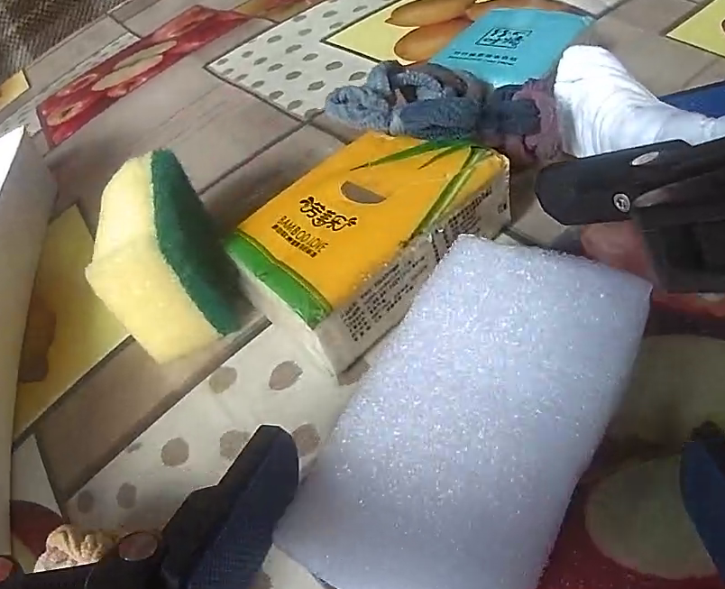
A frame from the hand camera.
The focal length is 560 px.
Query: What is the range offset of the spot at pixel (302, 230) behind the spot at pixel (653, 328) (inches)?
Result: by 0.8 inches
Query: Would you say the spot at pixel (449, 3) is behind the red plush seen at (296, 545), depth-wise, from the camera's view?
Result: I can't tell, because I don't see any red plush.
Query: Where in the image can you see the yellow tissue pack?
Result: (368, 238)
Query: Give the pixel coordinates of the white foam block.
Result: (476, 437)
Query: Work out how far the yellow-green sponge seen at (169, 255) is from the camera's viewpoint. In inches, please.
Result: About 5.5 inches.
